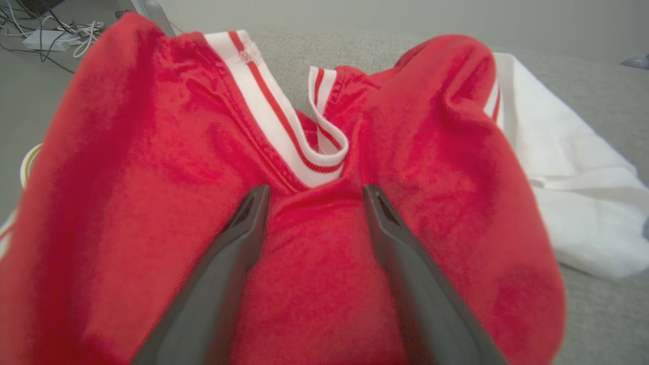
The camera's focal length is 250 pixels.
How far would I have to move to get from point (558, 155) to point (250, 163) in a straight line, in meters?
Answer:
0.132 meters
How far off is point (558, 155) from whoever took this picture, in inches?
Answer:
4.0 inches
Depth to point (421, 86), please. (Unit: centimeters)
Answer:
10.8 centimeters
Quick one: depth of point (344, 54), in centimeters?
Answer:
19.3 centimeters
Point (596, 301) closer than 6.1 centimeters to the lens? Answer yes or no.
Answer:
no
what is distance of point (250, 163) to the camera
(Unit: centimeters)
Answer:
10.9 centimeters
